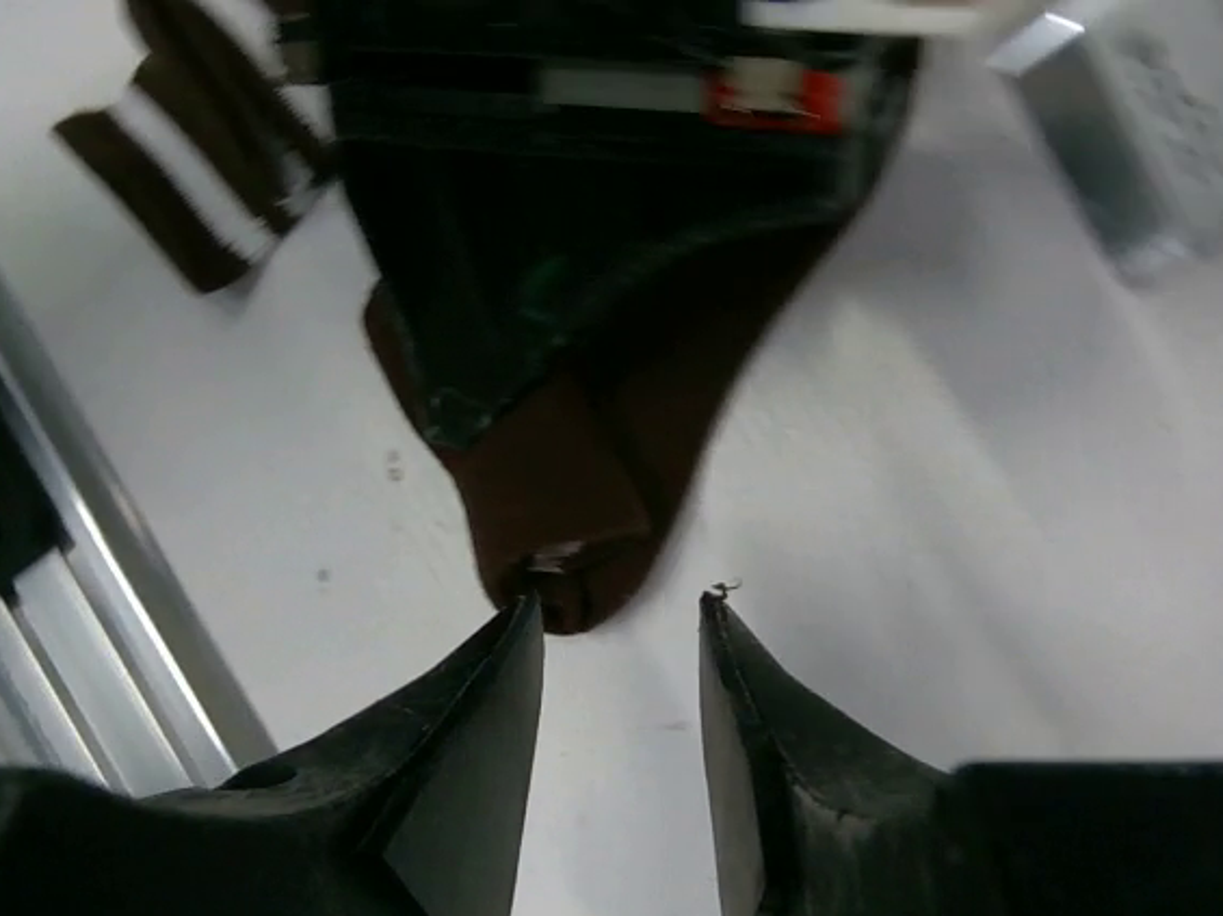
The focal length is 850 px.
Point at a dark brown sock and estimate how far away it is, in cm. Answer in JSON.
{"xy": [94, 135], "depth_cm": 24.6}
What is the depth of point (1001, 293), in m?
0.206
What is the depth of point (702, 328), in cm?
21.9
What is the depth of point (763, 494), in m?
0.223
